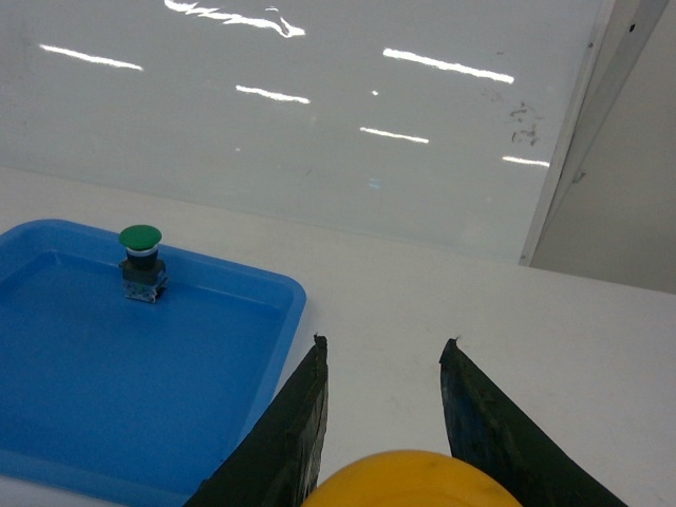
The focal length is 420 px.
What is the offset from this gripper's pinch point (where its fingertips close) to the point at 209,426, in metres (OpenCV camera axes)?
(-0.118, 0.106, 0.247)

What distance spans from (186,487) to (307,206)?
0.43 metres

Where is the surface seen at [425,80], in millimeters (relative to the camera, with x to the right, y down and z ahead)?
(113, -262, 594)

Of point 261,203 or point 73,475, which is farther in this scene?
point 261,203

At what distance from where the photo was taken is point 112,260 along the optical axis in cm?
48.0

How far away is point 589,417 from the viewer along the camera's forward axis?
1.439 feet

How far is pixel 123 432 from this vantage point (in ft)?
1.08

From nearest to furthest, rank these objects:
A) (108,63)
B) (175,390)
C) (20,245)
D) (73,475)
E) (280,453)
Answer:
(280,453) < (73,475) < (175,390) < (20,245) < (108,63)

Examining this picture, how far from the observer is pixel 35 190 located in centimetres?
58.2

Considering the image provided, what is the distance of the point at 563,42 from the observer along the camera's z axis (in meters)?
0.58

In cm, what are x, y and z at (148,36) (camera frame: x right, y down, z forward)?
(-26.5, -31.4, 57.5)

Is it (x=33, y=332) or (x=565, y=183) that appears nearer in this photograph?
(x=33, y=332)

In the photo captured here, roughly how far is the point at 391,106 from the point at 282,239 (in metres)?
0.24

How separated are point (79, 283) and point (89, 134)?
289 millimetres

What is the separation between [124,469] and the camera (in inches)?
12.07

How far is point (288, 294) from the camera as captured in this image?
1.518 feet

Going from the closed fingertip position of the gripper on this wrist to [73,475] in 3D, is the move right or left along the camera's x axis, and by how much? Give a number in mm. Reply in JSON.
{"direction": "left", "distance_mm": 180}

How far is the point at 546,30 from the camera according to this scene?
1.887ft

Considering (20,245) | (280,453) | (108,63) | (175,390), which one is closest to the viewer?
(280,453)

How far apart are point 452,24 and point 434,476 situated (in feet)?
2.09

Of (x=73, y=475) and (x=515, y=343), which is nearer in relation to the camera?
(x=73, y=475)

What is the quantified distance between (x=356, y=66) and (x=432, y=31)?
112 millimetres

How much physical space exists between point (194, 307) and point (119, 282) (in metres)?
0.09

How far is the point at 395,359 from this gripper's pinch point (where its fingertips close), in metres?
0.36

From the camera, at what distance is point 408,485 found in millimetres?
61

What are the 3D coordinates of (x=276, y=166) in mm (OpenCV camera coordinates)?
(-100, -150, 632)

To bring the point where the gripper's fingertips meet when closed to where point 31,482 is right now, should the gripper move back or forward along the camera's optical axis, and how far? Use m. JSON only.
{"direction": "forward", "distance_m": 0.169}
